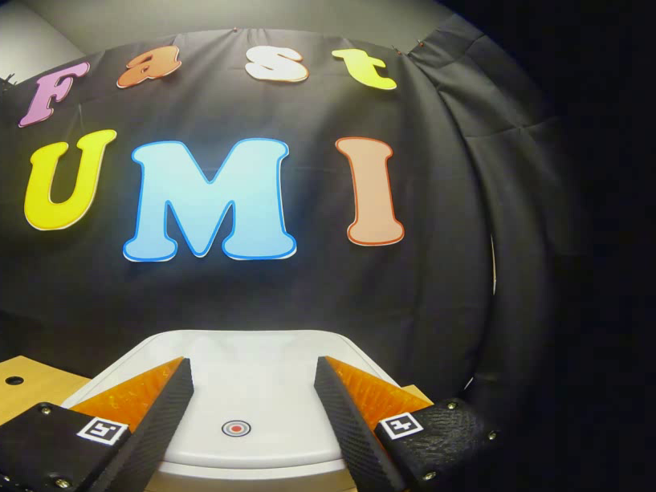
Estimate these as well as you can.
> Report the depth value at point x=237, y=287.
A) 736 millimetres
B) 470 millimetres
B) 470 millimetres
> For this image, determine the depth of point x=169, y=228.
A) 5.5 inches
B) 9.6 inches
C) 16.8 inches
C) 16.8 inches
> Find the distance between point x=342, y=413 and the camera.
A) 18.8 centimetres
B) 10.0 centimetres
B) 10.0 centimetres
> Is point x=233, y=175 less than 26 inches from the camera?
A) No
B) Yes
B) Yes
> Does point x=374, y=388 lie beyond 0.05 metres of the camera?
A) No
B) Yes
B) Yes
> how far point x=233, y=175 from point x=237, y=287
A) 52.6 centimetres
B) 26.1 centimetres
B) 26.1 centimetres
